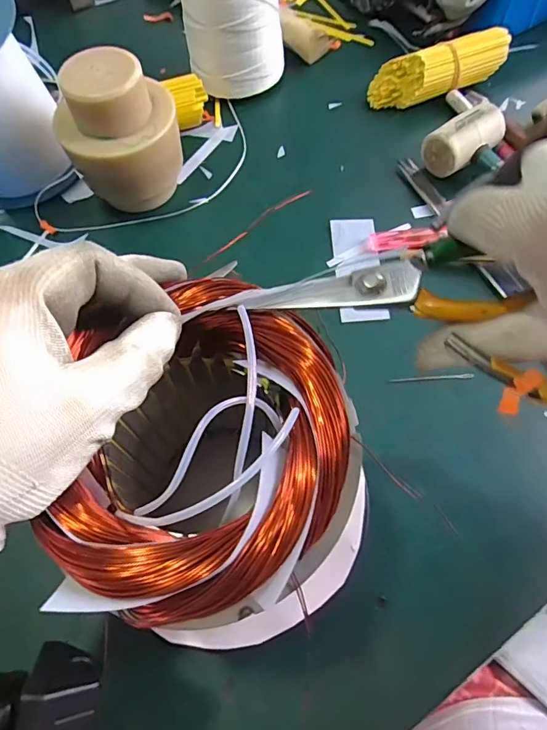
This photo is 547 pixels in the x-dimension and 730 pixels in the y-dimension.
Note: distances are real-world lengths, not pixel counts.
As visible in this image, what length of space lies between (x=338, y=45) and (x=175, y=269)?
0.56m

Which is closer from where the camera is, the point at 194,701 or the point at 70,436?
the point at 70,436

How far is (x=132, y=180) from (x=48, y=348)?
32.3 centimetres

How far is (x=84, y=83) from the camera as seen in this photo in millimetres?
390

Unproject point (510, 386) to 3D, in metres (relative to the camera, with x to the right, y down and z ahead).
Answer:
(0.090, 0.008, 0.176)

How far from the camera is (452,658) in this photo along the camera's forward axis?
316 millimetres

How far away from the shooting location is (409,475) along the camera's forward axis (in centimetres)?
36.4

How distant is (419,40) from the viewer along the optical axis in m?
0.62

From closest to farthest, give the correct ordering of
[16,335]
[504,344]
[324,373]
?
[16,335] → [504,344] → [324,373]

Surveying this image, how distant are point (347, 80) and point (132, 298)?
538 mm

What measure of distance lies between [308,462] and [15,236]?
44.8cm

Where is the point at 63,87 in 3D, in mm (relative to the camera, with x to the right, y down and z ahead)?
(-179, -236, 393)

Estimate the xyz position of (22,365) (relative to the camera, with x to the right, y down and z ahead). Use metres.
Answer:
(-0.085, 0.000, 0.157)

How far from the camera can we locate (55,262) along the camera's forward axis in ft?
0.55

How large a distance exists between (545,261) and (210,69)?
0.52 m

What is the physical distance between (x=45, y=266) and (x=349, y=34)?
63.4cm

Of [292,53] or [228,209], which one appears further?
[292,53]

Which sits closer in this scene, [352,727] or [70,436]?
[70,436]

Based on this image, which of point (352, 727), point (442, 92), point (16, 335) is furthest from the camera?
point (442, 92)

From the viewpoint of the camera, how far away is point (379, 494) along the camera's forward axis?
1.148ft

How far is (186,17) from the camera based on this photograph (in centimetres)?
51.8

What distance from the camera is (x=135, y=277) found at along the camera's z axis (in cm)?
18.8

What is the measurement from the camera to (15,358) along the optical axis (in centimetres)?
15.5
